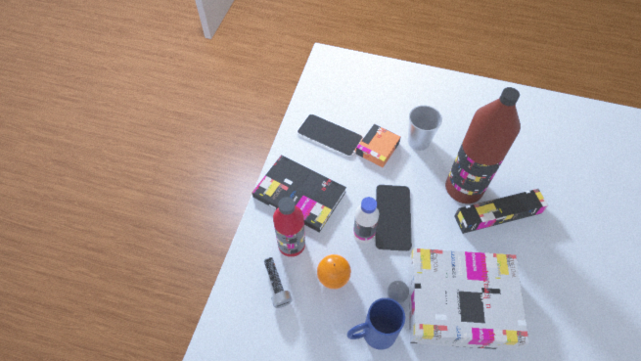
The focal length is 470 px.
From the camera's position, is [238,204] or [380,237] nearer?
[380,237]

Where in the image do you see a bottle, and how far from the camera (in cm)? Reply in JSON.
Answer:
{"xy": [289, 228], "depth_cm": 87.9}

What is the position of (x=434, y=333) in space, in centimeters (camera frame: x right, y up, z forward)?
(20.2, -27.2, 83.8)

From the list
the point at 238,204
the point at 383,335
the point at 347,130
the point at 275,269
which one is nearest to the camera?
the point at 383,335

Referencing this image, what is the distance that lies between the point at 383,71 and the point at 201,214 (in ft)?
2.98

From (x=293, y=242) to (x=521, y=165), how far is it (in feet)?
1.89

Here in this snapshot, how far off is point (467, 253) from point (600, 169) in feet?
1.46

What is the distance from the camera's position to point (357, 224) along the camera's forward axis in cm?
94.5

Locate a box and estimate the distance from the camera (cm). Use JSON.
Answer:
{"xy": [500, 210], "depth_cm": 99.7}

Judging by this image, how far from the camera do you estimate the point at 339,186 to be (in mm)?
1052

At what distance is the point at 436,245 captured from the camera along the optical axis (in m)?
1.00

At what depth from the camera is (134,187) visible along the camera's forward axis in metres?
1.85

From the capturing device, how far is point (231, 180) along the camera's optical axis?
6.131 feet

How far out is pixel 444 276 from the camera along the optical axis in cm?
89.4

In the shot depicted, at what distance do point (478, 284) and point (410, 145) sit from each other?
0.38 m

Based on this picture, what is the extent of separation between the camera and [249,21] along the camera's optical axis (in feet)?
7.75

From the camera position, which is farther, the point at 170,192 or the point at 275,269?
the point at 170,192

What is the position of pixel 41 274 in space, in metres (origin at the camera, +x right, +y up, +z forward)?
(-0.968, -0.326, 1.666)

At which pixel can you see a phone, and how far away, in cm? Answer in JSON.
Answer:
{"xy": [330, 135], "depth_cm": 114.2}

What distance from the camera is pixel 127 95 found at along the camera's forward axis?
6.902 ft
